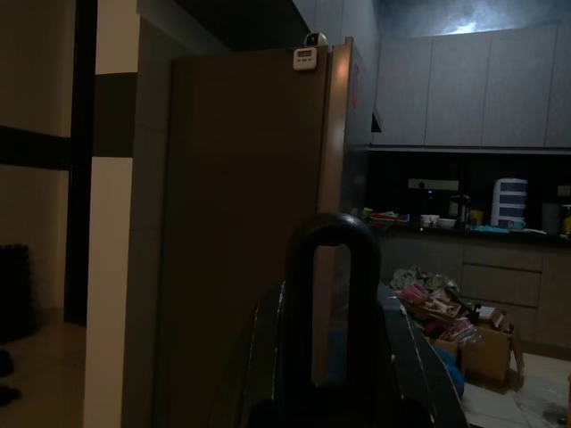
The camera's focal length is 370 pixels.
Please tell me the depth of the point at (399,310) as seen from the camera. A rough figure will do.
9 cm.
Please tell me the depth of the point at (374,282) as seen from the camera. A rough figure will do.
9 cm.
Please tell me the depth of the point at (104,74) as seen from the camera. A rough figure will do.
100 cm.
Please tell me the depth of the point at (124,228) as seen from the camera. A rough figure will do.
97 cm.
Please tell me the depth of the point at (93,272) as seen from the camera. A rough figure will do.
101 cm.
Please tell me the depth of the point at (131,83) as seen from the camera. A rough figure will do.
97 cm.
